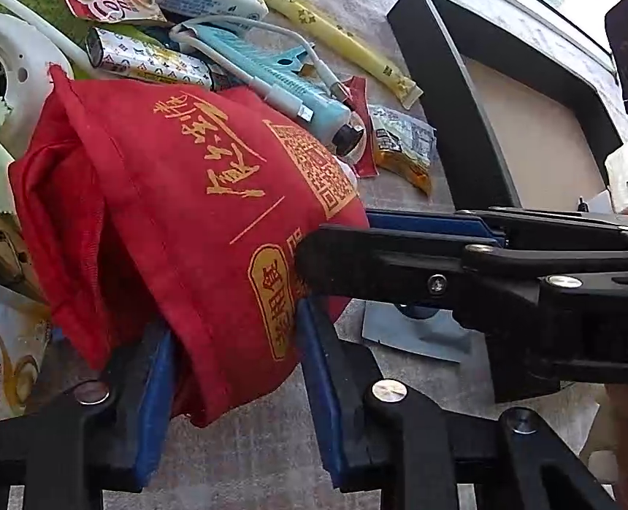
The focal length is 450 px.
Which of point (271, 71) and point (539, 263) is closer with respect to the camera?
point (539, 263)

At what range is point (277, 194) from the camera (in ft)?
0.40

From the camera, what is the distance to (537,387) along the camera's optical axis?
23.0 centimetres

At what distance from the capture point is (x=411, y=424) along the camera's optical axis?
0.08m

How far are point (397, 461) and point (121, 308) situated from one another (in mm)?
74

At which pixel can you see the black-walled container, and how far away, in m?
(453, 101), 0.293 m

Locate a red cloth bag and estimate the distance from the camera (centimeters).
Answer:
[192,204], 10.3 centimeters

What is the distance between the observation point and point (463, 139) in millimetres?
286

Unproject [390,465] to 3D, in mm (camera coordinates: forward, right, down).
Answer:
(72, 14, 37)

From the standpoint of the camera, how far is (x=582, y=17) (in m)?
0.70

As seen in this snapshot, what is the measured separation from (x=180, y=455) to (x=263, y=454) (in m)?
0.04

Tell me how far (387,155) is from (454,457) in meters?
0.21

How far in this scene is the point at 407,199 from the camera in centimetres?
27.3

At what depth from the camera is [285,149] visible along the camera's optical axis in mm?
131

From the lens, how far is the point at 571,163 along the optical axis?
44.4 centimetres

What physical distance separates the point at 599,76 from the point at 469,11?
60.8 centimetres

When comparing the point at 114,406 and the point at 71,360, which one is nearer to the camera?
the point at 114,406

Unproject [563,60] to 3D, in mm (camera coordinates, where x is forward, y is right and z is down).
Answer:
(616, 431, -298)

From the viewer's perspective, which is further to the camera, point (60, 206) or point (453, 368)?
point (453, 368)
